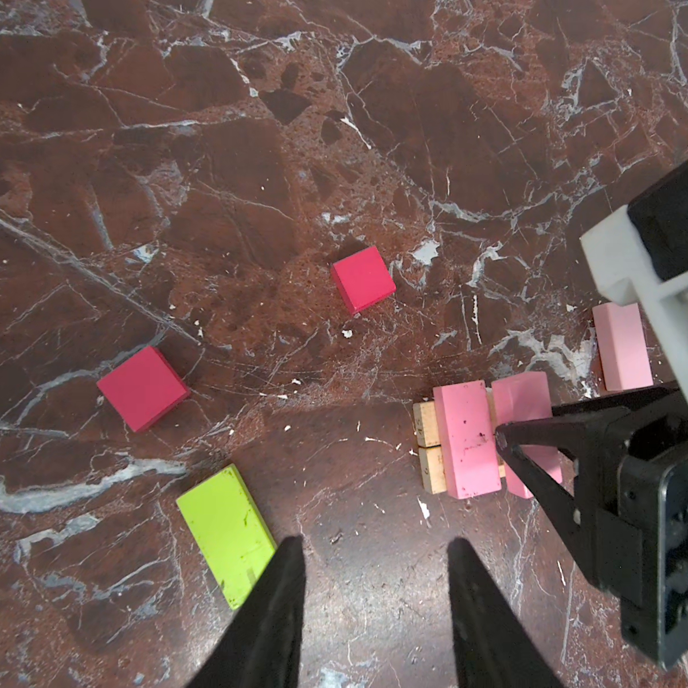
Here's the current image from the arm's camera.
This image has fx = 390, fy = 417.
The fingertips would come level with the green bar at (226, 531) after a forward move of 77 mm.
In this image, the green bar at (226, 531) sits on the gripper's left.
